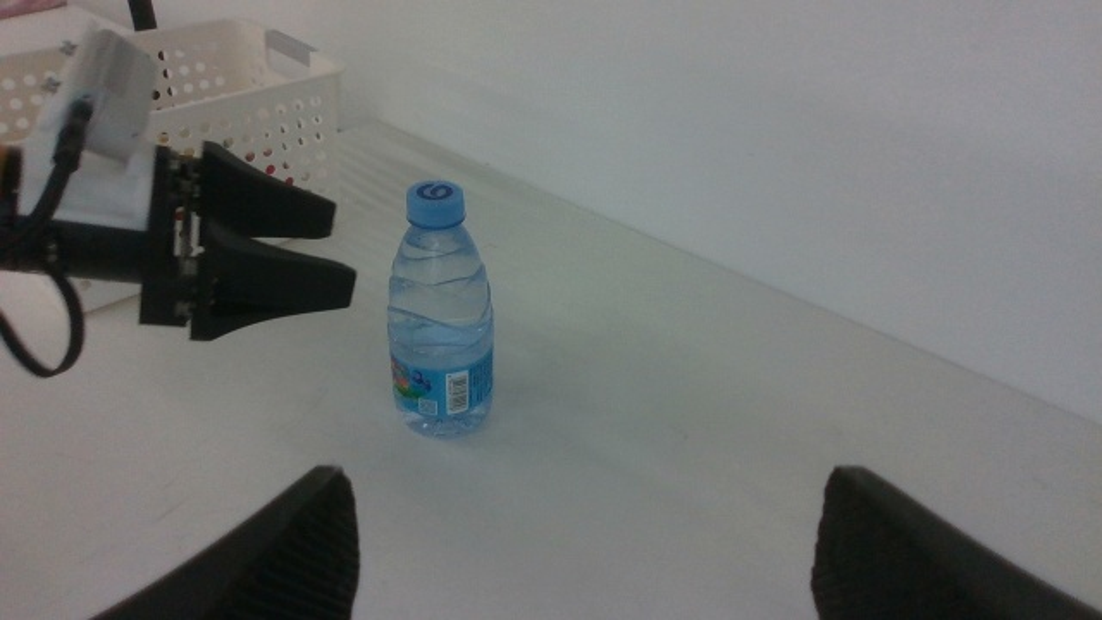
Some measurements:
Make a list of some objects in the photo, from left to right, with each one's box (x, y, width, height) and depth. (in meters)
- white plastic basket: [0, 21, 343, 289]; 0.594 m
- clear plastic water bottle: [387, 181, 107, 256]; 0.443 m

